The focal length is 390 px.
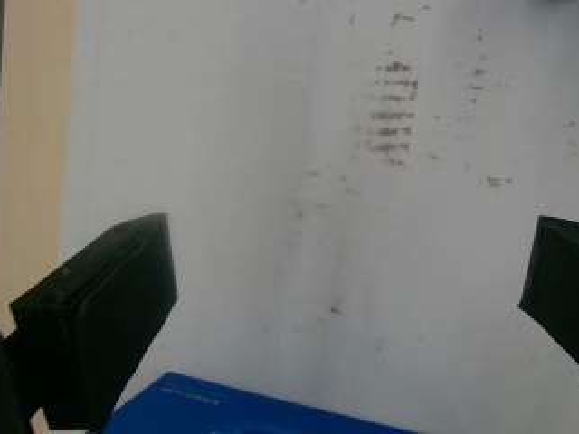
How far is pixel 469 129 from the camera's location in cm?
26.2

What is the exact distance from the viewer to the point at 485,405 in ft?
0.887

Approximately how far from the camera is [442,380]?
277 mm

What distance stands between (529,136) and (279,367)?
0.246 m

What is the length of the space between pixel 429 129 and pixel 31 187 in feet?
1.164

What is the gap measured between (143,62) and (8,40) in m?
0.161

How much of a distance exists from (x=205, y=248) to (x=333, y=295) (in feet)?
0.353

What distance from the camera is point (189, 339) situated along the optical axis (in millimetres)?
324

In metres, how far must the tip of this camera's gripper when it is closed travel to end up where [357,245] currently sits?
0.176

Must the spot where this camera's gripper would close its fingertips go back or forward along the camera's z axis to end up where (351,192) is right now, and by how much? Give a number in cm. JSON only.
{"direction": "forward", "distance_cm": 17.1}

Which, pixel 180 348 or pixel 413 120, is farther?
pixel 180 348

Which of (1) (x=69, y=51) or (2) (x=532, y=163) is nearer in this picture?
(2) (x=532, y=163)

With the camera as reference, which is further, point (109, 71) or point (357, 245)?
point (109, 71)

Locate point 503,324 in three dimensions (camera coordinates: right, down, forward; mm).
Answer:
(149, 75, 264)

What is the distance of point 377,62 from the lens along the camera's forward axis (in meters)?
0.274

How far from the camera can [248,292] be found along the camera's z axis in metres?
0.308

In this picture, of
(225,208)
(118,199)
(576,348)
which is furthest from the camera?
(118,199)

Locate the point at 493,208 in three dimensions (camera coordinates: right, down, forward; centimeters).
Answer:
(13.9, -0.6, 26.1)

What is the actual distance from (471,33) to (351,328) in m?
0.223

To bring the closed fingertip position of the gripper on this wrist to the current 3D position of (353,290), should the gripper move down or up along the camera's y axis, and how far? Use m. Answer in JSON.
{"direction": "down", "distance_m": 0.047}

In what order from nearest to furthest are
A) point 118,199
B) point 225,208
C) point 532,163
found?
point 532,163
point 225,208
point 118,199

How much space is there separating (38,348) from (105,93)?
1.023ft

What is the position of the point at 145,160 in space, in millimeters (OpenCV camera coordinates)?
(-116, -46, 323)

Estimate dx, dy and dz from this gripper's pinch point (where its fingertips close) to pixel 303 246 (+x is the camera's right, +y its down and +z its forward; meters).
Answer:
(-0.005, 0.015, 0.182)

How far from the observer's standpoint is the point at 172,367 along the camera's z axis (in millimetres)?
330

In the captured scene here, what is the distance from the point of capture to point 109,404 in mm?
73

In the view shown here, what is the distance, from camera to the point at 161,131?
0.318 meters
